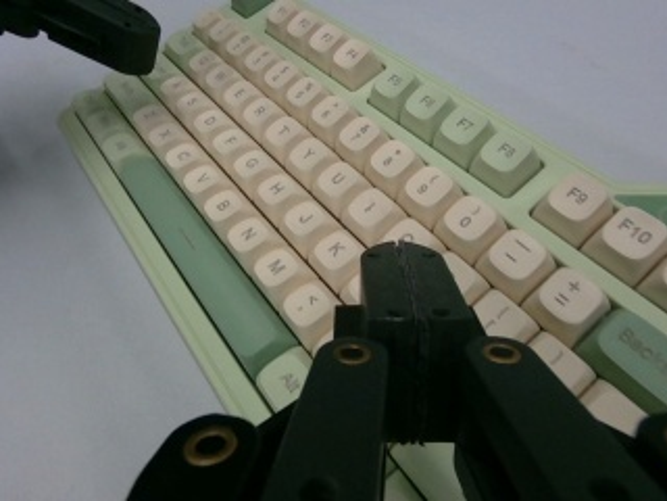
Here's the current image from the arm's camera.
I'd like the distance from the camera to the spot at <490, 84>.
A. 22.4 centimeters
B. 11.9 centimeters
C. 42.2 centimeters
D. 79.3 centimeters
A
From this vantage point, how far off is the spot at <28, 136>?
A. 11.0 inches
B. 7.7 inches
A
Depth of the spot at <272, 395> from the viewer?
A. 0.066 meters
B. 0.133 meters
B
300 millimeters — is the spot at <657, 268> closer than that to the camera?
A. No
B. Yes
B
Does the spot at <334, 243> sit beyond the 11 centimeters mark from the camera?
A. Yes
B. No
A
